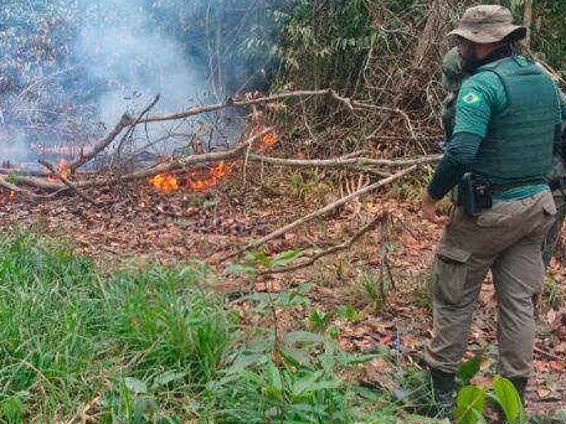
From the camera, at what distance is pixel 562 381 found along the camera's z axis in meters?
4.43

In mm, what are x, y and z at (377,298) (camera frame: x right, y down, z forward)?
(592, 533, 5189)

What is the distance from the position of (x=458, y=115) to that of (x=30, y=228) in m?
3.65

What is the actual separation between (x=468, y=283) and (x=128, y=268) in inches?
86.8

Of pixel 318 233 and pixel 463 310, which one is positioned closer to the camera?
pixel 463 310

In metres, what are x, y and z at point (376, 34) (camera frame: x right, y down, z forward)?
(1.02, -1.95, 8.72)

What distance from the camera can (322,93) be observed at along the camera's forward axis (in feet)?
26.5

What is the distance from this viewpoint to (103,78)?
11.8 meters

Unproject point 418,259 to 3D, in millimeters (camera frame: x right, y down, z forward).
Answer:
(1020, 350, 6214)

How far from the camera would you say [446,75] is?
13.7ft

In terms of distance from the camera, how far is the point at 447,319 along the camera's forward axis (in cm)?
390

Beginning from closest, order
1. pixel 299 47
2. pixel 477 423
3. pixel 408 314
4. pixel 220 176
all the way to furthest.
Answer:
pixel 477 423
pixel 408 314
pixel 220 176
pixel 299 47

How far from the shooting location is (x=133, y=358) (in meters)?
3.67

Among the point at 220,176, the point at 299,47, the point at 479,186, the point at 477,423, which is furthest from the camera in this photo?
the point at 299,47

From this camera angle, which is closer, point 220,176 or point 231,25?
point 220,176

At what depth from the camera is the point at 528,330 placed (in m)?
3.86

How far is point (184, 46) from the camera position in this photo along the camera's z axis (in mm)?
12027

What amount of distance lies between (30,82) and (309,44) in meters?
3.89

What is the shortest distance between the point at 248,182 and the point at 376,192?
1.26m

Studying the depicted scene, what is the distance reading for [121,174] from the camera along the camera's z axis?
26.4ft

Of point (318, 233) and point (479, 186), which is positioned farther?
point (318, 233)

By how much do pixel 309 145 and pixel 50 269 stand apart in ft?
13.4

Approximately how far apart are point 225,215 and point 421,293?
8.67 ft
